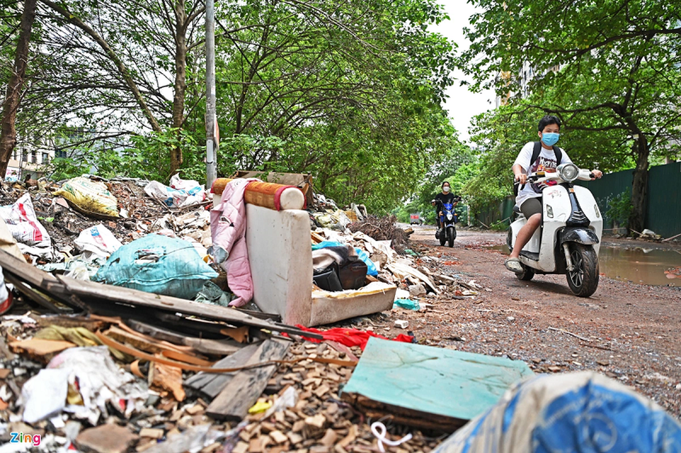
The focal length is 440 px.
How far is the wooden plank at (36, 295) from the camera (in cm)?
259.6
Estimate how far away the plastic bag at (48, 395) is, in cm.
181.7
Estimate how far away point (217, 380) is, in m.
2.074
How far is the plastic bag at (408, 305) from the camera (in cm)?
439.1
